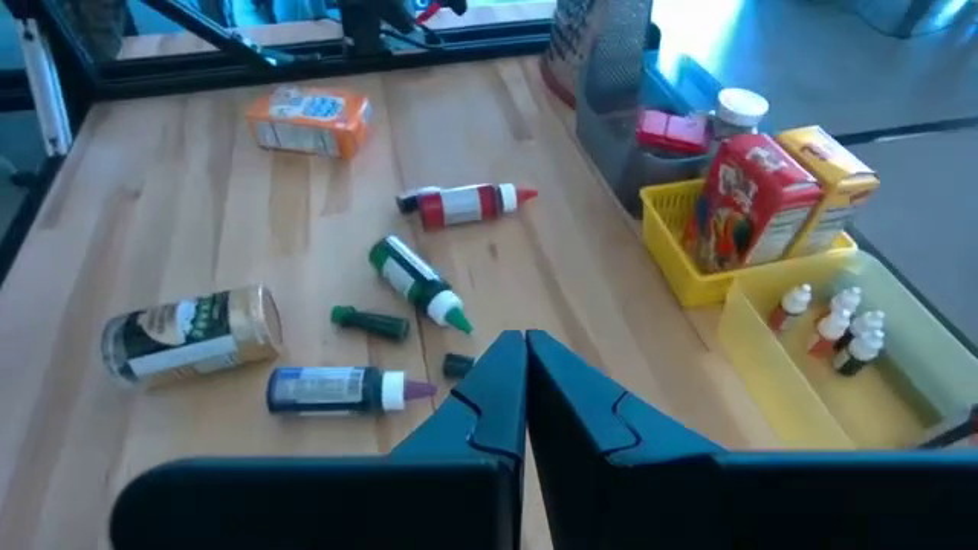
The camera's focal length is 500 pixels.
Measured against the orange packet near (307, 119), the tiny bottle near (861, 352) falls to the right in the image.
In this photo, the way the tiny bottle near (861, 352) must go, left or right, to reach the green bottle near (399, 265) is left.
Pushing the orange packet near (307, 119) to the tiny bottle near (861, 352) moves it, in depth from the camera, closer
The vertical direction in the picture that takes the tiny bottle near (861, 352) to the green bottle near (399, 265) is up.
